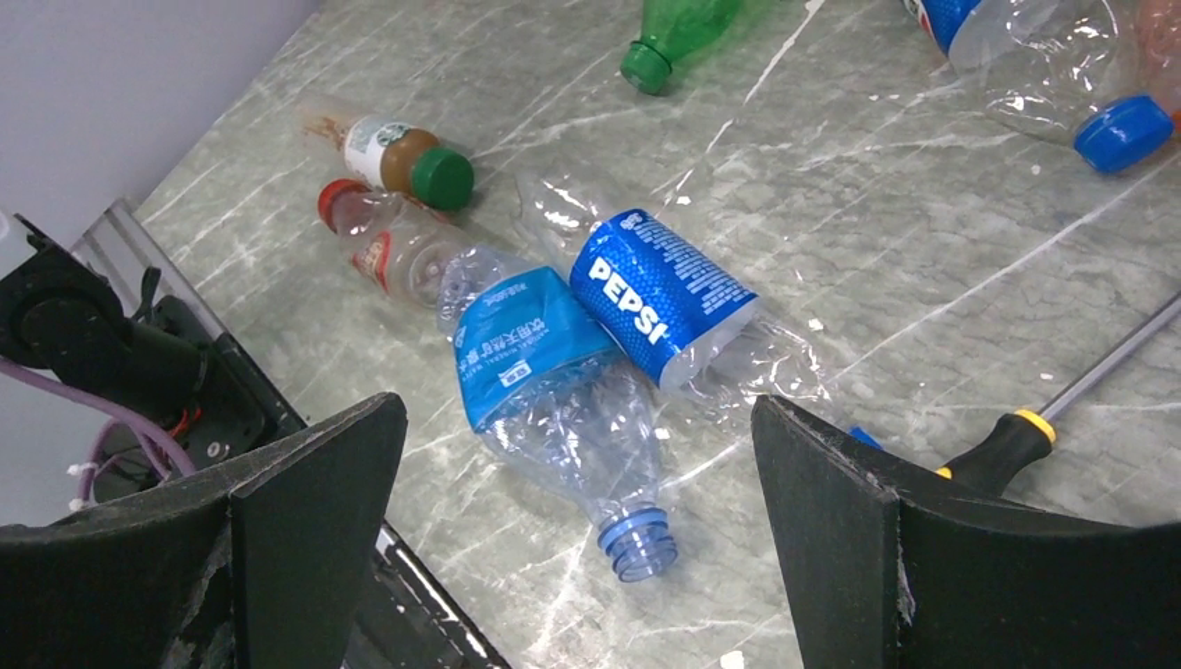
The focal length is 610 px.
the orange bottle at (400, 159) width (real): 4.8 cm.
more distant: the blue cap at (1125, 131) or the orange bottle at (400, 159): The orange bottle.
